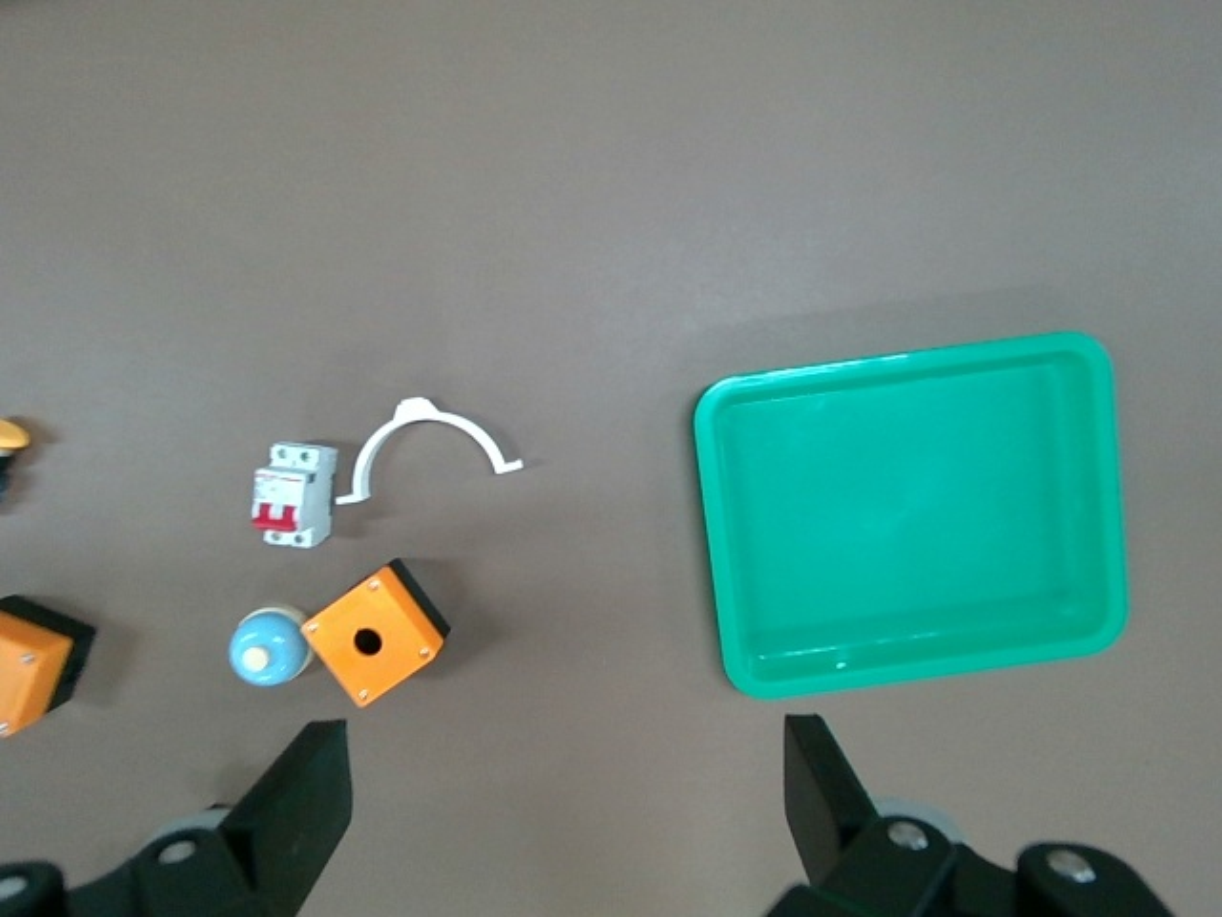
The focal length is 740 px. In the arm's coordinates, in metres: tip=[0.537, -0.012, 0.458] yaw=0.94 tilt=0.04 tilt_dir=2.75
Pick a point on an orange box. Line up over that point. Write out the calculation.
Orange box: pixel (379, 631)
Spot straight below the gripper: (603, 494)
Gap right in the picture: about -0.168 m
Gap up in the picture: about -0.093 m
Picture right, in the arm's axes = (cos(yaw), sin(yaw)) = (cos(0.94), sin(0.94)) = (0.590, 0.808)
Picture up, in the arm's axes = (-sin(yaw), cos(yaw)) = (-0.808, 0.590)
Move = gap right * picture right + gap up * picture up = -0.168 * (0.590, 0.808) + (-0.093) * (-0.808, 0.590) = (-0.024, -0.191) m
Target = tip + move = (0.537, -0.012) + (-0.024, -0.191) = (0.513, -0.203) m
Length of the move = sqrt((-0.024)^2 + (-0.191)^2) = 0.193 m
Lined up before the move (within 0.02 m)? 0.193 >= 0.02, so no
